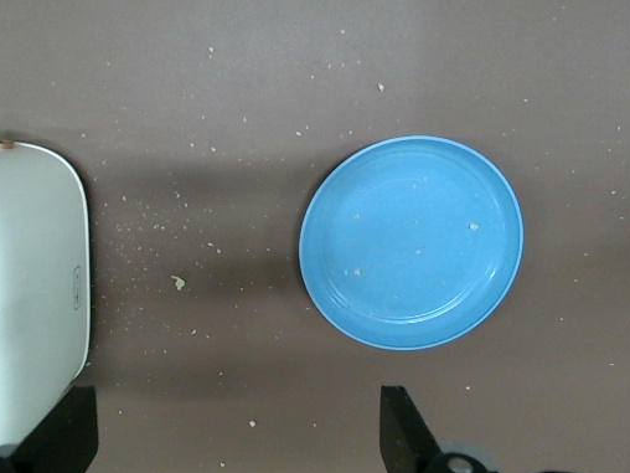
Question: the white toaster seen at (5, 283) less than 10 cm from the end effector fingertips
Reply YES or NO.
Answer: NO

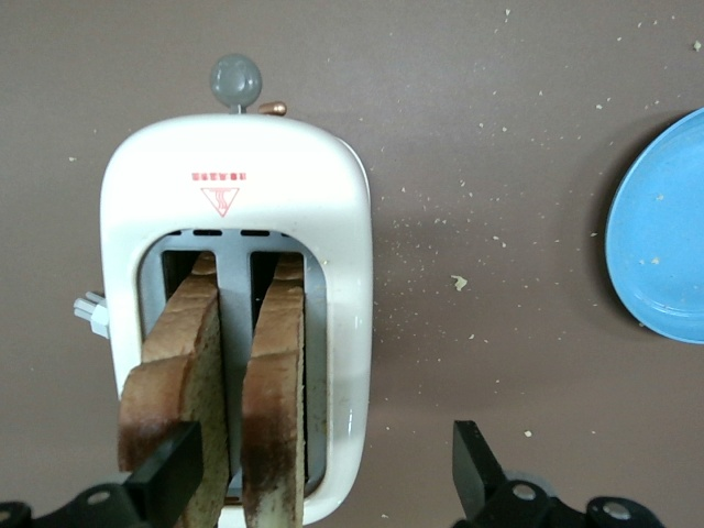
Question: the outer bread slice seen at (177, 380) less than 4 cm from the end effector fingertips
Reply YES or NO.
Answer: NO

